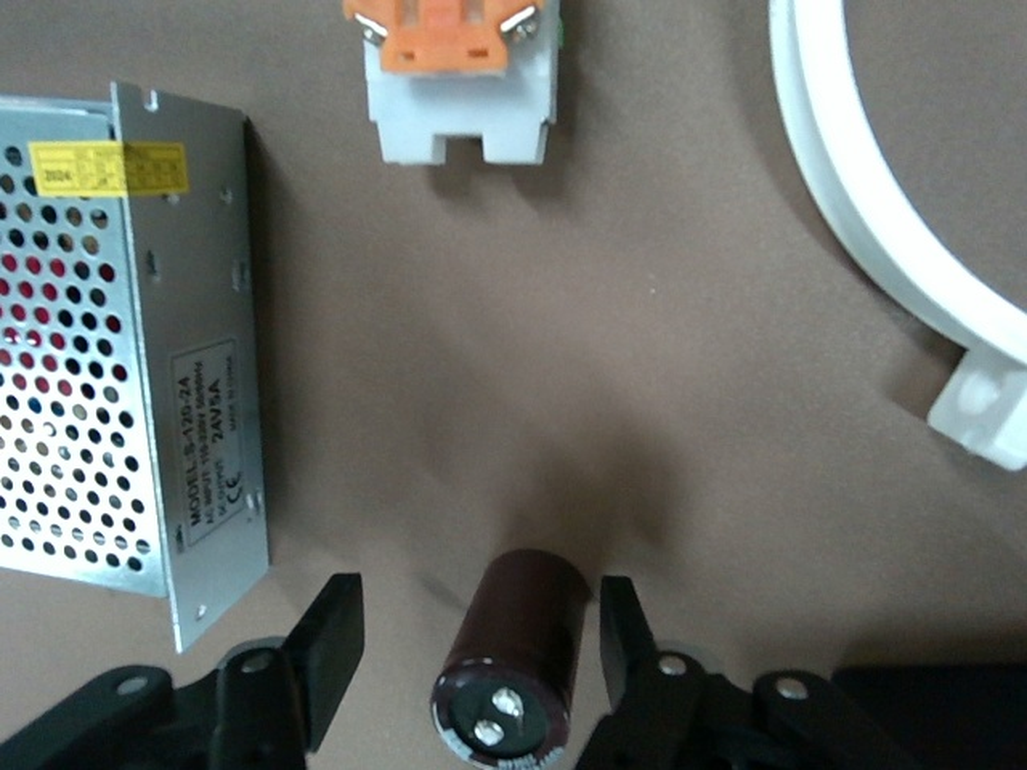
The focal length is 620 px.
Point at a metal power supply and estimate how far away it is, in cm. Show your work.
Position in the image: (130, 337)
Edges: (134, 85), (134, 592)
Span in the image = 592 - 85 = 507 px
True span: about 11.2 cm
Distance = focal length * true span / span in the image = 620 * 11.2 / 507 = 13.7 cm
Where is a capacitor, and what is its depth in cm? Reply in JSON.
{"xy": [512, 676], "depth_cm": 12.4}
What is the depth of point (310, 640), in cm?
12.4
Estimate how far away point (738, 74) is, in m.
0.126
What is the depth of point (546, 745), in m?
0.127
